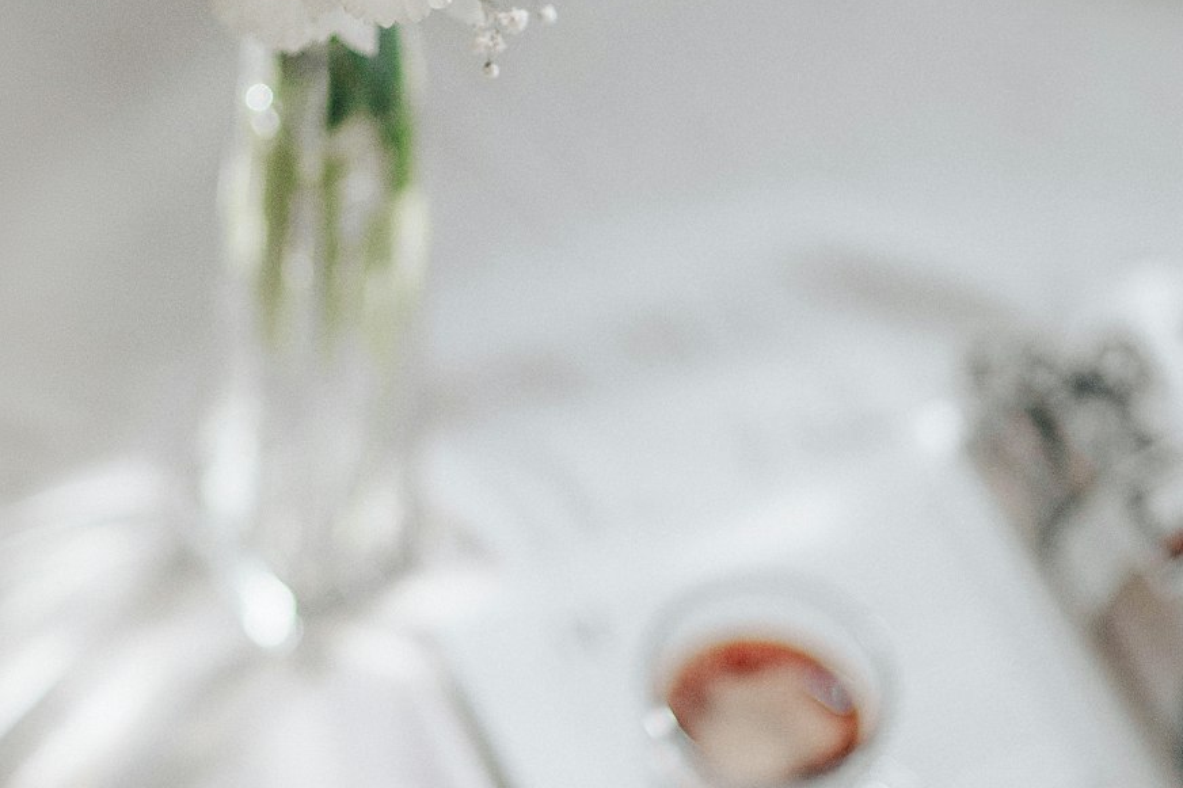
What's the minimum gripper opening that fits around the clear glass vase at 319,328?
Answer: around 5.5 centimeters
How far back from the lens is the clear glass vase at 319,328?
Answer: around 78.9 centimeters
